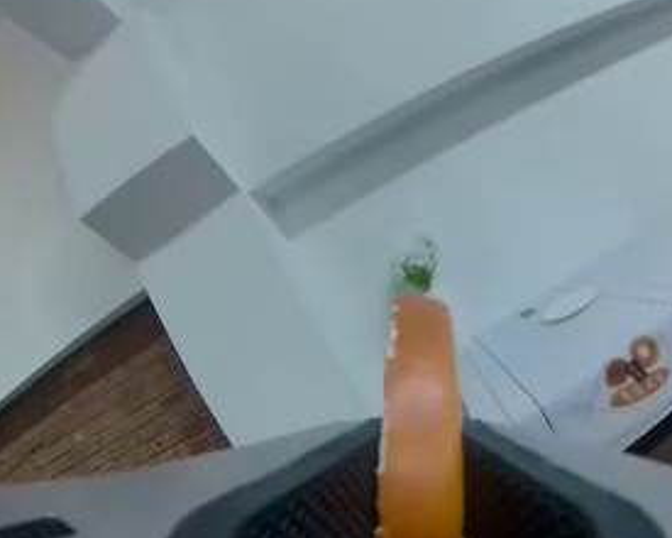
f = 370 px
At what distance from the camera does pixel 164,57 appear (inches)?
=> The depth is 38.7 inches.
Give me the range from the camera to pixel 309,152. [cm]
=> Somewhere near 100.7 centimetres.
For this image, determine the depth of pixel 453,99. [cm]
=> 106.5 centimetres from the camera.
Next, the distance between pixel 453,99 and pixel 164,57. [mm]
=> Estimated: 896 millimetres.
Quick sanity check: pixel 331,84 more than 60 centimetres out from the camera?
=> yep
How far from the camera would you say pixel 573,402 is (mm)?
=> Looks like 483 millimetres.
